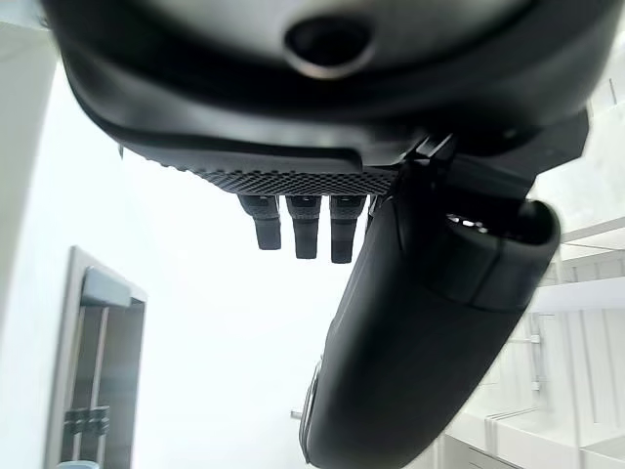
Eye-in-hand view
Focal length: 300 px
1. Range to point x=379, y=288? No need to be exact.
65 mm
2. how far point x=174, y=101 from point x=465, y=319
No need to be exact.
70 mm
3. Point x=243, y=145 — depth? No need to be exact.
61 mm
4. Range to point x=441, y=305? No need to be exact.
61 mm
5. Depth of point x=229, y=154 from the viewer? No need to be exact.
64 mm
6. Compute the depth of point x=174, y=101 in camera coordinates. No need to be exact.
54 mm
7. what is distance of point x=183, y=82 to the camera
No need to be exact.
51 mm
